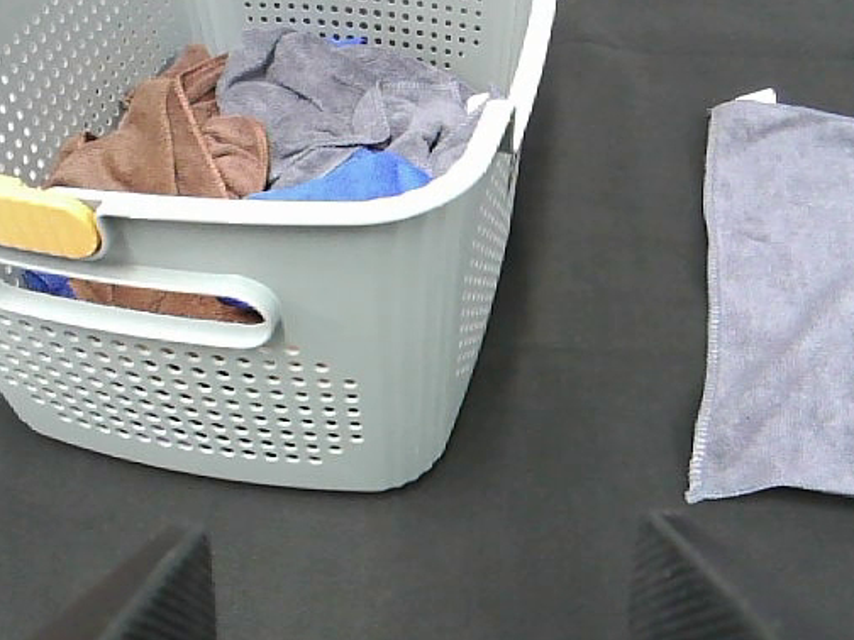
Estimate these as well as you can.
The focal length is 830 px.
**Question:** left/right + up/down from the gripper axis to the brown cloth at (171, 146)
I need it in m. Tell me briefly.
**Answer:** Approximately 0.133 meters left and 0.016 meters up.

**Question:** Forward gap along the tool axis between gripper tips and the grey perforated basket at (338, 395) in m? Tell me briefly.
**Answer:** 0.203 meters.

**Question:** Question for the scene: gripper goes 0.9 meters ahead in its facing direction — is the brown cloth at (171, 146) still beyond it? True or false?
**Answer:** false

**Question:** Must the jaws be moved left so they line up with the grey perforated basket at (338, 395)? True or false?
**Answer:** true

